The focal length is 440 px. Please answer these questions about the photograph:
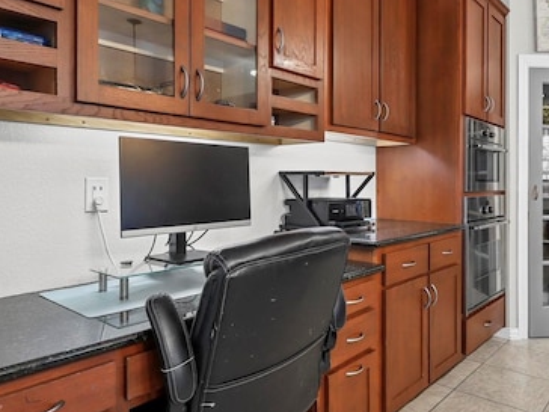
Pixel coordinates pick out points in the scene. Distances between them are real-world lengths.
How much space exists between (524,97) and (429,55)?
91 centimetres

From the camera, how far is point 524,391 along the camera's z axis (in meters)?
2.37

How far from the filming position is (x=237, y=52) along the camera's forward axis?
5.95ft

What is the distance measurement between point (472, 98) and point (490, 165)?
1.72 ft

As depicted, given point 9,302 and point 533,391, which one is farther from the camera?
point 533,391

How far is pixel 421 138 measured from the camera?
282 cm

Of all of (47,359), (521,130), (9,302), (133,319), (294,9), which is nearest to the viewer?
(47,359)

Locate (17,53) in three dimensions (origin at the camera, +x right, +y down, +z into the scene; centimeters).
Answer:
(-69, -42, 128)

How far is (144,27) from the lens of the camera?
1.56 meters

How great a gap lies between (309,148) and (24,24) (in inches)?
59.8

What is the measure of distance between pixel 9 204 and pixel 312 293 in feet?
3.41

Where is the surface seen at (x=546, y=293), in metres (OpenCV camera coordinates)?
(2.04, 0.65, 3.11)

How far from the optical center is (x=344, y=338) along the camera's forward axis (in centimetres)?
183

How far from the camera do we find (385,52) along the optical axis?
2.55 meters

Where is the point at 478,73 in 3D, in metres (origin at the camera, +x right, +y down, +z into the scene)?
(1.39, -0.90, 2.79)

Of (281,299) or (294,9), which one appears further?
(294,9)

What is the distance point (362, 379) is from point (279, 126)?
121cm

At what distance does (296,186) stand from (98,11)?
1324 mm

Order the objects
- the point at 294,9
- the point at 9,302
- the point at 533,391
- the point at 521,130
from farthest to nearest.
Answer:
1. the point at 521,130
2. the point at 533,391
3. the point at 294,9
4. the point at 9,302

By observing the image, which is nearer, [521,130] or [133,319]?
[133,319]

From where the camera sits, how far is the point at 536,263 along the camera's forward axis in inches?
122

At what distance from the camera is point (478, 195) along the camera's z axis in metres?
2.80

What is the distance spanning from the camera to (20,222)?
1580 mm
